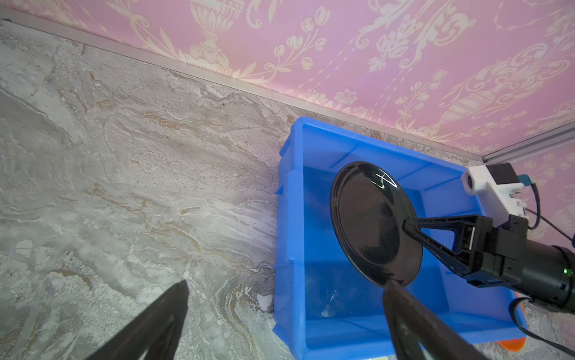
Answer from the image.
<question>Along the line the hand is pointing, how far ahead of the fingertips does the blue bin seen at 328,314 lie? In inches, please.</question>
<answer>4.2</answer>
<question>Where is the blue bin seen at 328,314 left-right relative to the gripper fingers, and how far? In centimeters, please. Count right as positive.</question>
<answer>6.1</answer>
